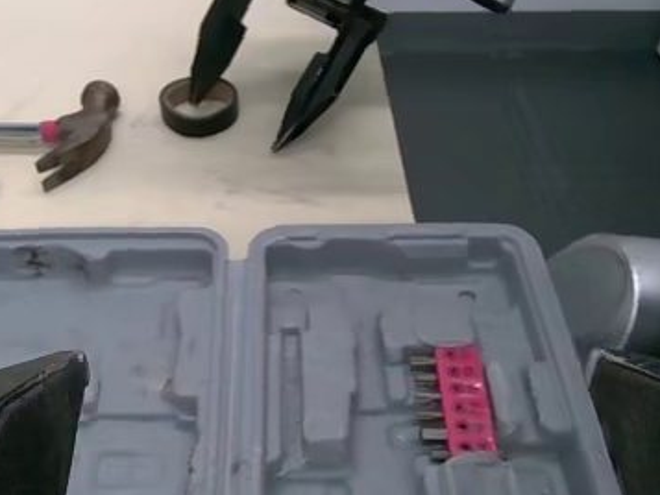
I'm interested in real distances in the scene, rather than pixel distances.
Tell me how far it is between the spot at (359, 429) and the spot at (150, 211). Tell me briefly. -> Best guess: 162 mm.
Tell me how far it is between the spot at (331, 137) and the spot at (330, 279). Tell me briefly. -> Best guess: 114 mm.
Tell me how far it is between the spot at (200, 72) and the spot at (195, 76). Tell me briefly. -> Best guess: 5 mm.
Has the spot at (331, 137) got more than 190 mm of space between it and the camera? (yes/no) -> Yes
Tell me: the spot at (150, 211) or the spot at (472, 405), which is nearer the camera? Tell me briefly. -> The spot at (472, 405) is in front.
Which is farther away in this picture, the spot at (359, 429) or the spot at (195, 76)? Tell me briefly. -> the spot at (195, 76)
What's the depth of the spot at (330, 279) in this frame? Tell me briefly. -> Around 325 mm.
